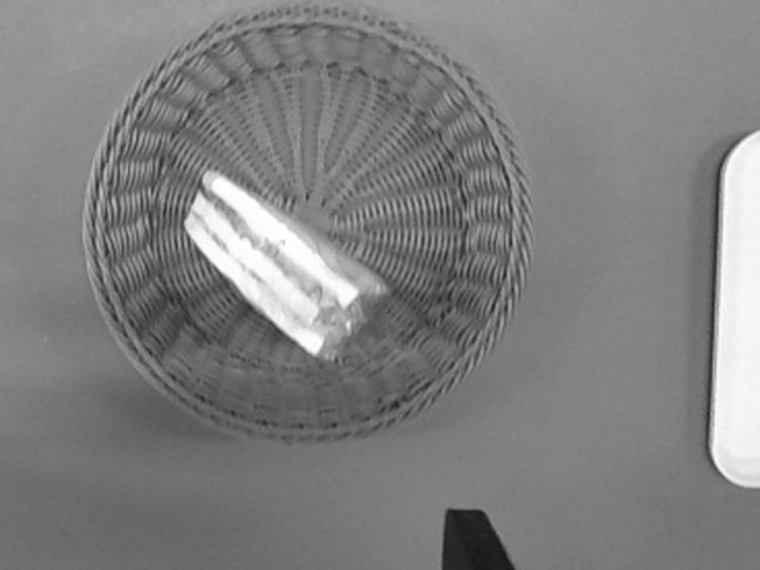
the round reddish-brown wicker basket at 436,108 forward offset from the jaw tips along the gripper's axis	0.388 m.
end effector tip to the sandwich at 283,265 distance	0.318 m.
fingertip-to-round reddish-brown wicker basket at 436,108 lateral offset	0.122 m right.
